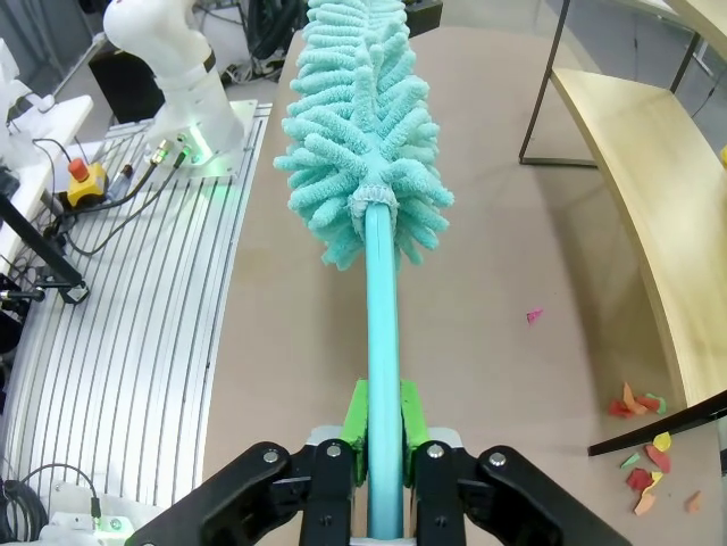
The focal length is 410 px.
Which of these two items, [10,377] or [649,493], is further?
[10,377]

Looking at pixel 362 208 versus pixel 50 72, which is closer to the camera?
pixel 362 208

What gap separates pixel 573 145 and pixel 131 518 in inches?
33.27

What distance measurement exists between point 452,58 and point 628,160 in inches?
18.54

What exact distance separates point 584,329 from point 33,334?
926 mm

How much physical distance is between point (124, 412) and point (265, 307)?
0.355m

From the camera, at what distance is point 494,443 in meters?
0.347

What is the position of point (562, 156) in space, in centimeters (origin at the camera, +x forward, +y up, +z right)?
(49.0, 17.4, 27.9)

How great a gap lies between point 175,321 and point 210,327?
6.7 centimetres

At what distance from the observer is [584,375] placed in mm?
356

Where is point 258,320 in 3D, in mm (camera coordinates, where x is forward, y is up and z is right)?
(459, -39, -109)

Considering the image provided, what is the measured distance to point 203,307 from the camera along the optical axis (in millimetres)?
644

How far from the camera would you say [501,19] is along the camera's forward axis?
699 millimetres

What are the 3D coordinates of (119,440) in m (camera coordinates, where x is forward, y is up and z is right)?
(0.568, -0.252, -0.383)

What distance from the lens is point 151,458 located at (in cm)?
54.3

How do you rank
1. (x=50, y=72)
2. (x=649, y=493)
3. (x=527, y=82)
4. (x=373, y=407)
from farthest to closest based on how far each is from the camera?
(x=50, y=72) → (x=527, y=82) → (x=649, y=493) → (x=373, y=407)

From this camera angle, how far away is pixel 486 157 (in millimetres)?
511

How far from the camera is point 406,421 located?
11.6cm

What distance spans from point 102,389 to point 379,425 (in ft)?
2.228

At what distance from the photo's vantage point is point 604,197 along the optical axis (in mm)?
447

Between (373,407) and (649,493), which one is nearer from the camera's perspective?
(373,407)

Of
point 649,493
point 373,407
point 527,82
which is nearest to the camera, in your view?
point 373,407

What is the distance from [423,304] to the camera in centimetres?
43.0
